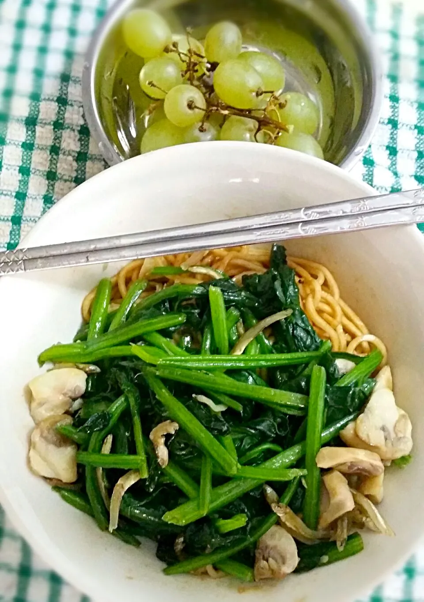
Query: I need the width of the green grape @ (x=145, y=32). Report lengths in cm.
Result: 2.1 centimeters.
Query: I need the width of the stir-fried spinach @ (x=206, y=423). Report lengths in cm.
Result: 12.6 centimeters.
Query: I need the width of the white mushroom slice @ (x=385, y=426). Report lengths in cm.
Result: 2.7 centimeters.
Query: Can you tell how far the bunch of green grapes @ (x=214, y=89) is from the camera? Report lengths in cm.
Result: 39.7 centimeters.
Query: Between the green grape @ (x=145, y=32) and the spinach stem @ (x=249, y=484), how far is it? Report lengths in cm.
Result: 21.8 centimeters.
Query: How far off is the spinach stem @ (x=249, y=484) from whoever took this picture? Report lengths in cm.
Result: 32.7 centimeters.
